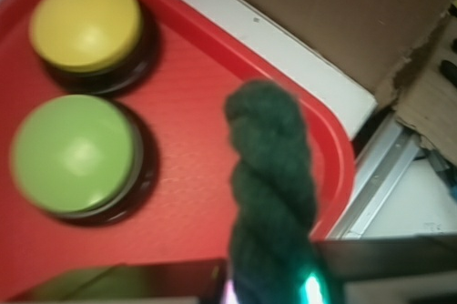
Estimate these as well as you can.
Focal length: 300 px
[request] Tell me if the pale green dome button seen at [74, 156] would slide into a 150mm opening without touching the sides. True or false?
[reply] true
[request] I'd like the distance from the camera to the pale green dome button seen at [74, 156]. No need to be exact.
[reply] 166mm
